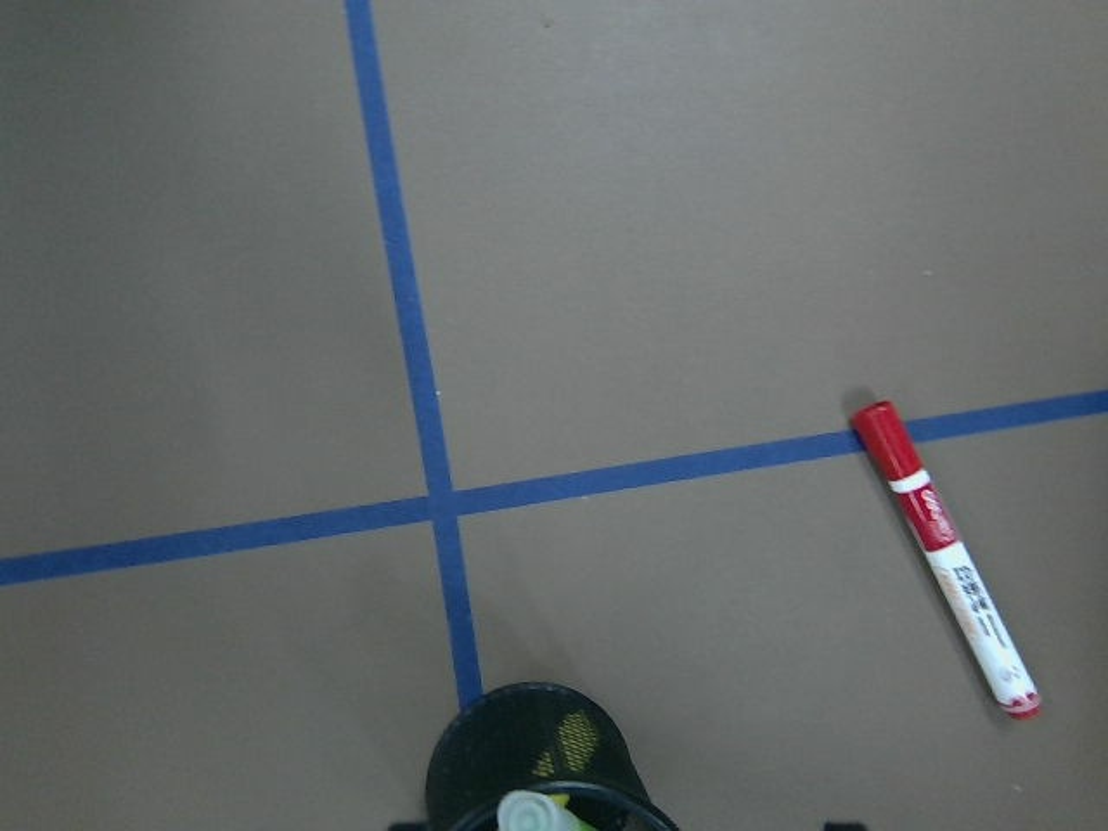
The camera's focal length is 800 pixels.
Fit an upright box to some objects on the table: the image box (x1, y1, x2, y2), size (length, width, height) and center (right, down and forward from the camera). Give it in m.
1. red and white marker: [852, 402, 1040, 718]; [0.143, 0.016, 0.015]; [0.161, 0.060, 0.331] m

